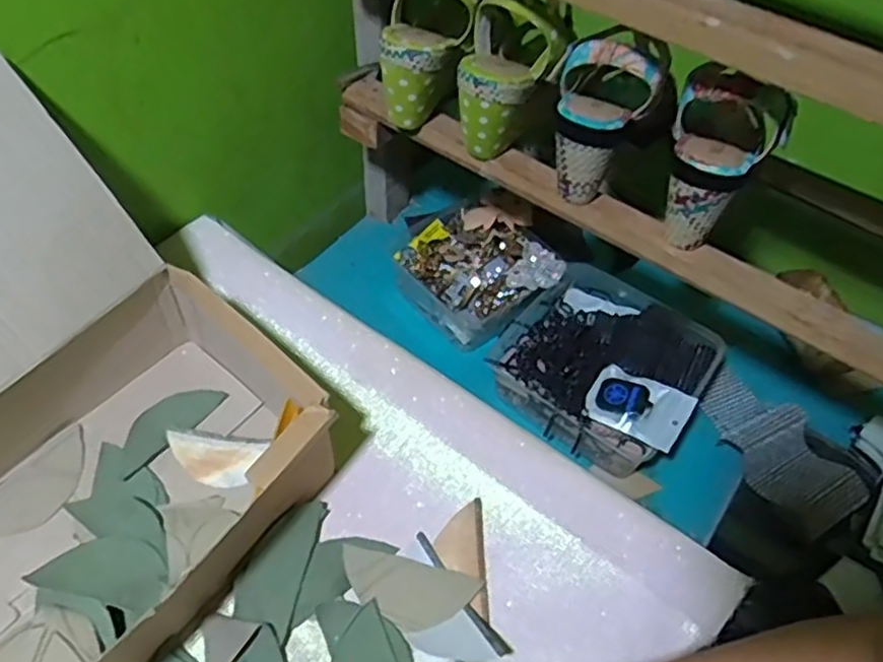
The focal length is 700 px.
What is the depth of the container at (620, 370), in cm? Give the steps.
Edge pixels: (515, 319), (689, 423)
True size ≈ 22.2 cm
Apparent size = √((689 − 515)² + (423 − 319)²) = 203 px
Distance = focal length × true size / apparent size = 700 × 22.2 / 203 = 76.6 cm
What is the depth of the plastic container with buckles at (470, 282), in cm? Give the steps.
Edge pixels: (413, 302), (526, 205)
True size ≈ 17.9 cm
Apparent size = √((526 − 413)² + (302 − 205)²) = 149 px
Distance = focal length × true size / apparent size = 700 × 17.9 / 149 = 84.1 cm
